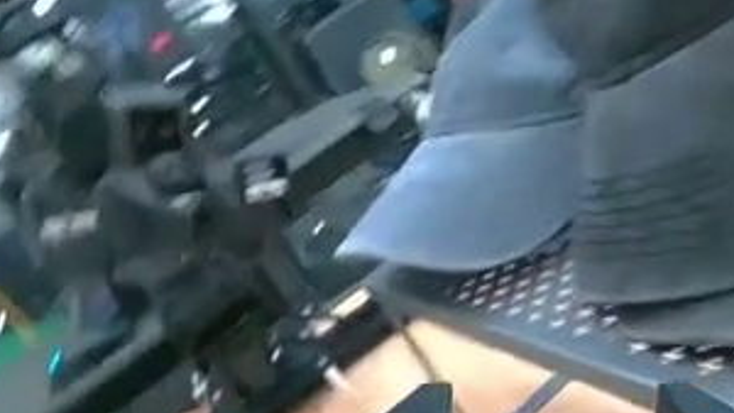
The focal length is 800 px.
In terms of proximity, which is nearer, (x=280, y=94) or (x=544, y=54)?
(x=544, y=54)

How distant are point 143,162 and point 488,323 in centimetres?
37.3

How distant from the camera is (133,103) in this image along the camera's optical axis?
1.983 ft

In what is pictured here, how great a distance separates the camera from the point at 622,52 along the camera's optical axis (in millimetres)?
243

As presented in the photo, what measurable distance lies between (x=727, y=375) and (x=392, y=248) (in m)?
0.173

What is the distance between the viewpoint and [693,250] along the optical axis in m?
0.207

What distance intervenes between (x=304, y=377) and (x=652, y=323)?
0.556 m

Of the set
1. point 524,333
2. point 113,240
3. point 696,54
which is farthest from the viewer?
point 113,240

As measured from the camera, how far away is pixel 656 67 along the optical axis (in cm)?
23.3

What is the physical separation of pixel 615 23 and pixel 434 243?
0.128 metres

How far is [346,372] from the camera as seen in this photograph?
73.8cm

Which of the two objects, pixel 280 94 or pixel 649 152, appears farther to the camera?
pixel 280 94

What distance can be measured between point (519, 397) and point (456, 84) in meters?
0.236

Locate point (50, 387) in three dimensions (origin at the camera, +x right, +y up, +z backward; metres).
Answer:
(-0.413, -0.242, -1.101)

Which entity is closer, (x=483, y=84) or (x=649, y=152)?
(x=649, y=152)

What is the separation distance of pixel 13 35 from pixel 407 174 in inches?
143.08

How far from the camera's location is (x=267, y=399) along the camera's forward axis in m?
0.734

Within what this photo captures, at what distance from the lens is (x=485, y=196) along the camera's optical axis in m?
0.340

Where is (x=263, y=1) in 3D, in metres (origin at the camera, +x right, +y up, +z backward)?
(-0.438, 0.902, -3.704)

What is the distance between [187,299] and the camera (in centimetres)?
69.8

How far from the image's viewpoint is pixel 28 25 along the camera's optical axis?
363.4 centimetres

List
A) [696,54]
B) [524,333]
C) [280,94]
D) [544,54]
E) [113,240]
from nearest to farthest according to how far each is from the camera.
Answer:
[696,54] < [524,333] < [544,54] < [113,240] < [280,94]

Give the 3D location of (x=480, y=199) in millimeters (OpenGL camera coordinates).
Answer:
(50, 3, -341)
